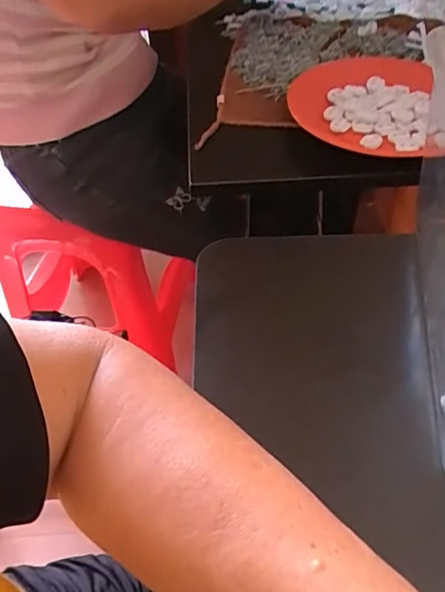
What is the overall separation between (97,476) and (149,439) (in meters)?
0.03

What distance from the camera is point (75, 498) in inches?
9.72

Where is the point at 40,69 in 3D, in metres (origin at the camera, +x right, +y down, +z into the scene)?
(-0.252, -0.312, 0.730)

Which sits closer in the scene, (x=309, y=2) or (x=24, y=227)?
(x=309, y=2)

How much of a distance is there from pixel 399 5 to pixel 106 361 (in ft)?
2.55

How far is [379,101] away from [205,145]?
200 mm

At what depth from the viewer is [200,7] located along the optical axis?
703 millimetres

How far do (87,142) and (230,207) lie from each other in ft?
0.78

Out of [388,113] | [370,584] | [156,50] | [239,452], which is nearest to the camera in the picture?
[370,584]

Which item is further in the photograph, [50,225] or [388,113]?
[50,225]

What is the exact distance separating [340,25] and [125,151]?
360 mm

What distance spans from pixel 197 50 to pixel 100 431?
0.85 meters

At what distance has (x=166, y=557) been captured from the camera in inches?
8.61

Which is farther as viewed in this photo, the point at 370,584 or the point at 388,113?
the point at 388,113

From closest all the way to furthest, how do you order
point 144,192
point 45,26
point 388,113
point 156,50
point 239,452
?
point 239,452, point 388,113, point 45,26, point 144,192, point 156,50

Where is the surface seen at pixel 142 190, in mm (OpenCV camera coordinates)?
(-125, -165, 816)

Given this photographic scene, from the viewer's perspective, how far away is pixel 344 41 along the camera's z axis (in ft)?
2.30

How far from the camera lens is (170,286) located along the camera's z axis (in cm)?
124.0

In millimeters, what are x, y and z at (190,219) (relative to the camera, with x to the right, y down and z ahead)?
(-53, -126, 863)

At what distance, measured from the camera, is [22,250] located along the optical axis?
1.06m

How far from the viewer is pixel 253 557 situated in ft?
0.66

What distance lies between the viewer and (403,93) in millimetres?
573

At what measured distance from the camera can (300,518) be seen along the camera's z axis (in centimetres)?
21.0
